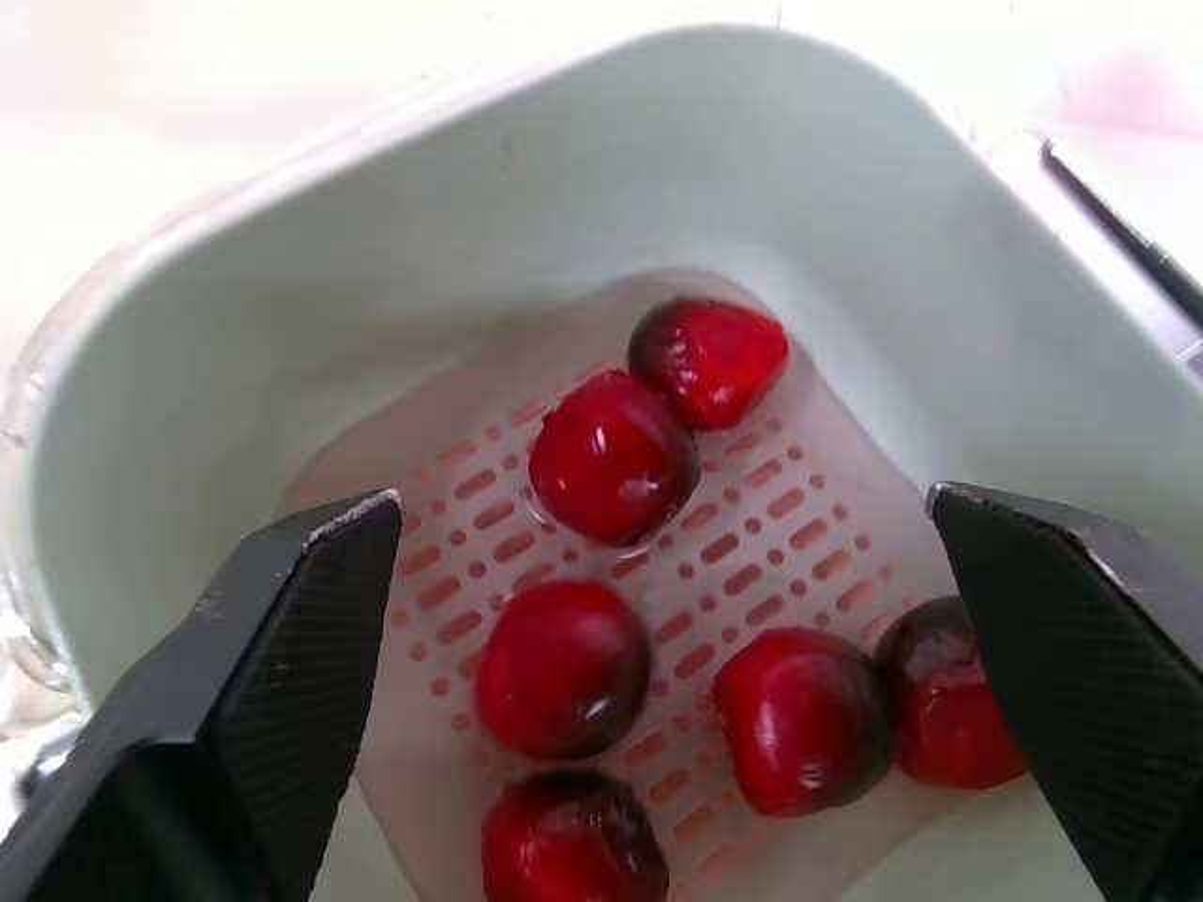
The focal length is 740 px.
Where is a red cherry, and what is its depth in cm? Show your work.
Position in the image: (799, 699)
Opposite edges: (779, 629), (830, 806)
Span in the image = sqrt((830 - 779)^2 + (806 - 629)^2) = 184 px
Actual span ≈ 3.0 cm
Depth = focal length * actual span / span in the image = 740 * 3.0 / 184 = 12.1 cm
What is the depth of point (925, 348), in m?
0.133
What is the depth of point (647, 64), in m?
0.114
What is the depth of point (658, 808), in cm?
13.4
